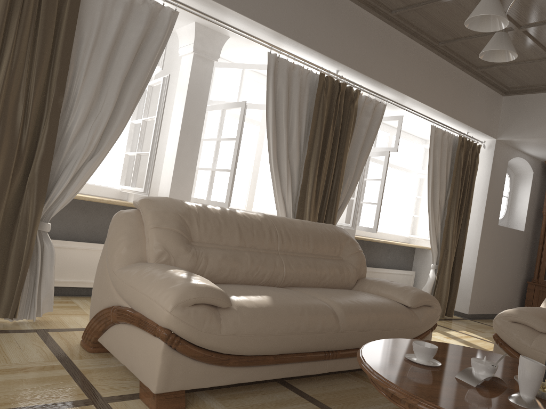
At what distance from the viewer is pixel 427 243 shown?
21.4ft

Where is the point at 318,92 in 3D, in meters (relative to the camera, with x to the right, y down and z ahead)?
(0.40, -0.98, 4.15)

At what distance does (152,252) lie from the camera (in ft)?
8.21

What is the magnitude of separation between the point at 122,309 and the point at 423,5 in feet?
11.4

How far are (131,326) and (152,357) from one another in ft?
0.88

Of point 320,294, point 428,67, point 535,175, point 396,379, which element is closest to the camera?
point 396,379

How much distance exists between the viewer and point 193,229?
2.71m

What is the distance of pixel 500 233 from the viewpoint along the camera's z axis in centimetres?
628

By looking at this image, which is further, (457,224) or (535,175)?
(535,175)

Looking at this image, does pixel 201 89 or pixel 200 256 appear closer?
pixel 200 256

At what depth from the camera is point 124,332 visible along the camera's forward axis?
2.27m

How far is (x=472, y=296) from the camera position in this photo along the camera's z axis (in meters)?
5.97

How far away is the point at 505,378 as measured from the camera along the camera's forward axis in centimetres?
197

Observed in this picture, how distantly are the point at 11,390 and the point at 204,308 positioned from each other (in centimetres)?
86

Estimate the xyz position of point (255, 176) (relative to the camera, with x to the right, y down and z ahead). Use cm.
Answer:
(-18, -30, 492)

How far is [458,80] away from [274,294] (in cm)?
396

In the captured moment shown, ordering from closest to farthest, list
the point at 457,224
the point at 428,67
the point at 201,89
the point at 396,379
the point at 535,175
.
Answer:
the point at 396,379 < the point at 201,89 < the point at 428,67 < the point at 457,224 < the point at 535,175

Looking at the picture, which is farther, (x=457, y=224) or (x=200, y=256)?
(x=457, y=224)

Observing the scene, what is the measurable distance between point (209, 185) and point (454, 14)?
2.63 m

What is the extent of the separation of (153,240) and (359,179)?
2.93 meters

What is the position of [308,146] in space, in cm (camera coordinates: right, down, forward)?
(31, -51, 414)

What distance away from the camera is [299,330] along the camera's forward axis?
2.40m

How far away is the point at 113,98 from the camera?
10.1ft
